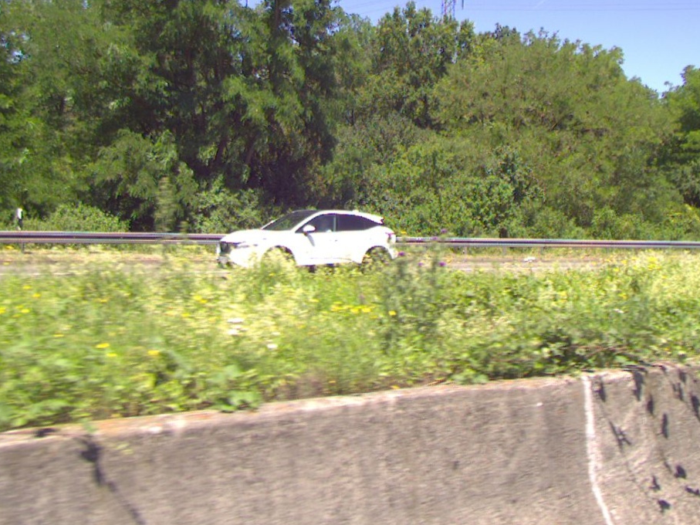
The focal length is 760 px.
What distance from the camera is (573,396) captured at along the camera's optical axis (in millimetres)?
3505

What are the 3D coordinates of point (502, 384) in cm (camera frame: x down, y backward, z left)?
(49, -326, -63)

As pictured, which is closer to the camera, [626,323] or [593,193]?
[626,323]

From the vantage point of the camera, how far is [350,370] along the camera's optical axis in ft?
9.91

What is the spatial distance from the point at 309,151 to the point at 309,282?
26399 millimetres

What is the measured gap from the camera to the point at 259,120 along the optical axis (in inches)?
1046

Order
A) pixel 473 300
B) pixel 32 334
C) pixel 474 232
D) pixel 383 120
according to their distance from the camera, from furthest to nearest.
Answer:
pixel 383 120, pixel 474 232, pixel 473 300, pixel 32 334

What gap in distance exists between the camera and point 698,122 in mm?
61183

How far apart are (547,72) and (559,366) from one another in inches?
1616

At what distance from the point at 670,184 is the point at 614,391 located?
48.3 metres

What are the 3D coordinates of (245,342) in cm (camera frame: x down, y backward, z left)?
(29, -293, 41)

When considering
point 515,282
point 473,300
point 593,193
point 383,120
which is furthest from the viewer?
point 383,120

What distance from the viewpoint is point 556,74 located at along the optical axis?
39745mm

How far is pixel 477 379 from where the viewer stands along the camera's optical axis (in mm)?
3234

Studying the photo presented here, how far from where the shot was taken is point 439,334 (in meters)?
3.76

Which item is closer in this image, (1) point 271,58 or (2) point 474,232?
(1) point 271,58

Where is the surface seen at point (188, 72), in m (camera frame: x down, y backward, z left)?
(-6.88, -28.09, 6.12)

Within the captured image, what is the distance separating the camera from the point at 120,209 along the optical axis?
28.9 meters

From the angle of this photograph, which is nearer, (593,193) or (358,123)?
(593,193)

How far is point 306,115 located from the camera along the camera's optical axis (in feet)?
94.6

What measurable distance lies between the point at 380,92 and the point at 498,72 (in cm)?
3448

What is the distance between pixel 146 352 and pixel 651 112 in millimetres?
41188

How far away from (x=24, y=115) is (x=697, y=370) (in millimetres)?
23987
